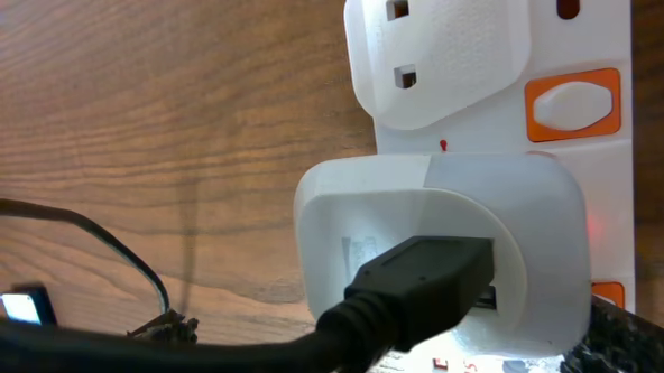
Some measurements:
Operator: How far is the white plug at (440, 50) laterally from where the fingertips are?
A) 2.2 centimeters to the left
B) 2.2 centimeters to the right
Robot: B
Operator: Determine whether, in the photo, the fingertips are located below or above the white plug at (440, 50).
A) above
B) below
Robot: B
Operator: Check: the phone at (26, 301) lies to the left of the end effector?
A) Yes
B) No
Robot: A
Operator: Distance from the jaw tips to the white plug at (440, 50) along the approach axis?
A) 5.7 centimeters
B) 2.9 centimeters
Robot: B
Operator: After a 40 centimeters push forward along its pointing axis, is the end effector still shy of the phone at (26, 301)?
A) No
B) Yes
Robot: A
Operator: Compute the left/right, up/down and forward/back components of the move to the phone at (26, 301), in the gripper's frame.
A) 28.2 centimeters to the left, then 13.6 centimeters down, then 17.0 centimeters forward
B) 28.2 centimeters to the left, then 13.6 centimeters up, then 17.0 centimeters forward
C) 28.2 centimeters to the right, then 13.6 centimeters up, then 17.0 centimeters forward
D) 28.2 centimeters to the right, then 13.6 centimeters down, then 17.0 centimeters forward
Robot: A
